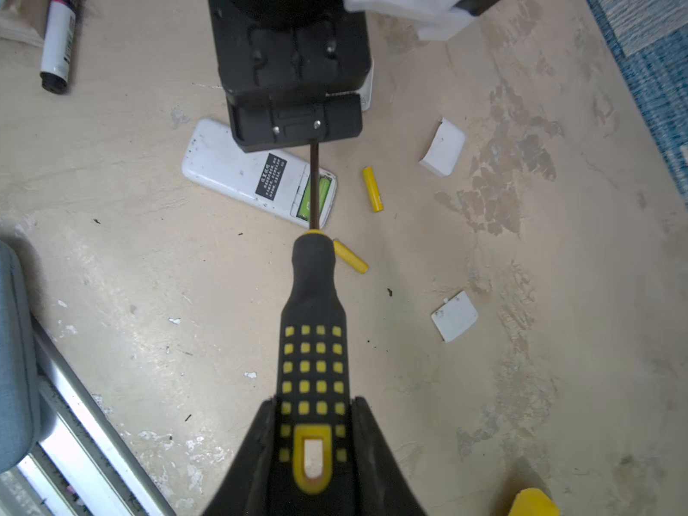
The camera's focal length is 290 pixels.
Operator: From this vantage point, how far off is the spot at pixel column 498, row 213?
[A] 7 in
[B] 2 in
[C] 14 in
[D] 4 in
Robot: C
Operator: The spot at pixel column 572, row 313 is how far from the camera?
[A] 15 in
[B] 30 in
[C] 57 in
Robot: A
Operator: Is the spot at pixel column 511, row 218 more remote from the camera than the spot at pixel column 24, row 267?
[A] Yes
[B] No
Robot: A
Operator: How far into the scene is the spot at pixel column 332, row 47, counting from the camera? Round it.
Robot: 5 in
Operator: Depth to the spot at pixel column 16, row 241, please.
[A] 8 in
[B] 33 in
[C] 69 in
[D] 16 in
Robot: A
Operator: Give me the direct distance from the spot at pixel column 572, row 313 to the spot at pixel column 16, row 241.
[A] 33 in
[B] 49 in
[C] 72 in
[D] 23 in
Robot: D
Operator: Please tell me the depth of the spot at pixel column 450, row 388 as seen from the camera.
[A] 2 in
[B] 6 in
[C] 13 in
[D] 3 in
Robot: C
